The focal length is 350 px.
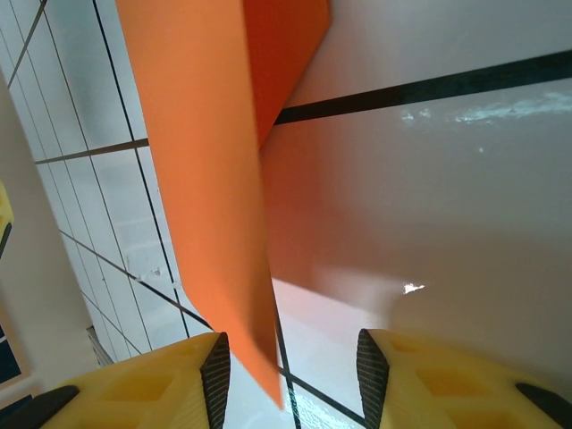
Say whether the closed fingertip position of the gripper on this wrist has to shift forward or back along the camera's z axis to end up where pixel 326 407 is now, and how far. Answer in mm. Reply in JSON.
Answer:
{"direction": "forward", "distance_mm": 36}

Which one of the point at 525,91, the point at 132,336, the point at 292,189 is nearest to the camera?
the point at 525,91

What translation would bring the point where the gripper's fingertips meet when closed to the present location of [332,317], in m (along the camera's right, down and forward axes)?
(0.013, -0.003, 0.018)

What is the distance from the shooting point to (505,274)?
0.224 feet

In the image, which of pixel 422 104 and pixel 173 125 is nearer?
pixel 422 104

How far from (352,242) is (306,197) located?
19 mm

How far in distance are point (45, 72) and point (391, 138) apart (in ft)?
1.069

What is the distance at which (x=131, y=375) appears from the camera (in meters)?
0.069

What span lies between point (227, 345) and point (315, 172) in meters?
0.052

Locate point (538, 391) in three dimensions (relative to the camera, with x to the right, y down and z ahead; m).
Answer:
(0.043, 0.030, 0.060)

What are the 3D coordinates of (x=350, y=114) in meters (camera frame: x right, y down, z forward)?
(0.015, -0.024, 0.083)

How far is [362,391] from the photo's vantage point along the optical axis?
0.294 feet

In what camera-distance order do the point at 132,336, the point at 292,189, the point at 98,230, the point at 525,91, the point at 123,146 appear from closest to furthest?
the point at 525,91 < the point at 292,189 < the point at 123,146 < the point at 98,230 < the point at 132,336

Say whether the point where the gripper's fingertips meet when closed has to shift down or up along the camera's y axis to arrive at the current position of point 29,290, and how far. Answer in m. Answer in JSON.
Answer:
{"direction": "down", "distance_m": 0.087}

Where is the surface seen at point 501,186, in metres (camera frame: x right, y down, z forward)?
(0.039, -0.006, 0.064)

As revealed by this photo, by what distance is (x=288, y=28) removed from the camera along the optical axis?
79 millimetres

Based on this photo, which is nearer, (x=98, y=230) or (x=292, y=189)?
(x=292, y=189)

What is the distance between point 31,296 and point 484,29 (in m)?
0.717

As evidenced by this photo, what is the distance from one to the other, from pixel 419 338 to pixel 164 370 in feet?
0.199

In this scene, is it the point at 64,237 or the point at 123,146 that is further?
the point at 64,237

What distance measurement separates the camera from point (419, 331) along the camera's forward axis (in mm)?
88

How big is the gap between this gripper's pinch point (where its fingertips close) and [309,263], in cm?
2.8

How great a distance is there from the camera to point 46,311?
60.2 cm

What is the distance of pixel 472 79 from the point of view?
6.2cm

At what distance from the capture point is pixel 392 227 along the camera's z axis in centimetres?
8.4

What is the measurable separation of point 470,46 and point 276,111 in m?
0.046

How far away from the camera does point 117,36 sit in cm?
16.5
